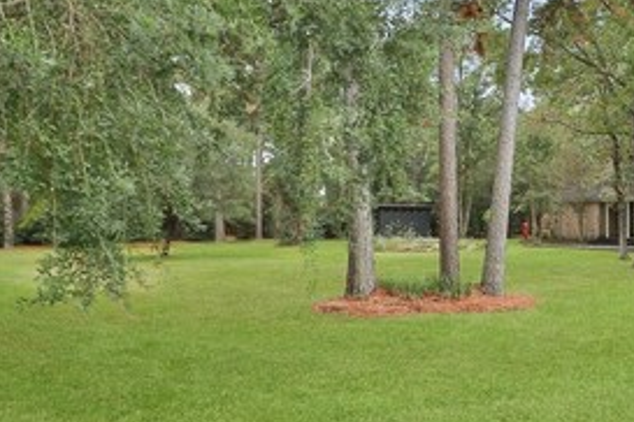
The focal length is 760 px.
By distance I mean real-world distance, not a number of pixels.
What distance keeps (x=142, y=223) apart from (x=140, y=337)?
5.90 metres

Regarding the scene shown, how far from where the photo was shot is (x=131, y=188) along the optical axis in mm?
3902

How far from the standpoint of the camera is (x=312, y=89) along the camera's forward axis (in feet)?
19.7

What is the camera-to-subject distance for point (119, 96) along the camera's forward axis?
414 cm

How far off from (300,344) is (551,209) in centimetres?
3285

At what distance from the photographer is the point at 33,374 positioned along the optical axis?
8200 mm

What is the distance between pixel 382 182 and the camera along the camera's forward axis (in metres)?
7.85

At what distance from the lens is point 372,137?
6694mm

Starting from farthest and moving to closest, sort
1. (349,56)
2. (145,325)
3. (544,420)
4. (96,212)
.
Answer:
(145,325) > (349,56) > (544,420) > (96,212)

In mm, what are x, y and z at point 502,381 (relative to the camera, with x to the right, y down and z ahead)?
(1699, 1561, 6783)

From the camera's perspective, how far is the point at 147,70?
427 cm

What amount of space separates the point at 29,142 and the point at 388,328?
7.02 metres

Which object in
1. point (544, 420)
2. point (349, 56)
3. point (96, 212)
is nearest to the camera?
point (96, 212)

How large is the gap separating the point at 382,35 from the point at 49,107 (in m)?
3.84

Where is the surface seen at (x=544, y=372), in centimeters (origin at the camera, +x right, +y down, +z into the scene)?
(219, 156, 709)

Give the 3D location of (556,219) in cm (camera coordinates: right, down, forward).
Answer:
(1372, 50, 4185)

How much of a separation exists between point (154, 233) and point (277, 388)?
8.62 ft

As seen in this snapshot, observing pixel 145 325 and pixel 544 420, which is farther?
pixel 145 325

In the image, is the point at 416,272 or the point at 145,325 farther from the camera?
the point at 416,272

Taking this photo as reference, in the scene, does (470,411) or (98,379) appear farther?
(98,379)

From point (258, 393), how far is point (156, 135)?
3.22m

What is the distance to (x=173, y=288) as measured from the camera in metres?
16.8

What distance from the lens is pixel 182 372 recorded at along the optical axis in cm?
794
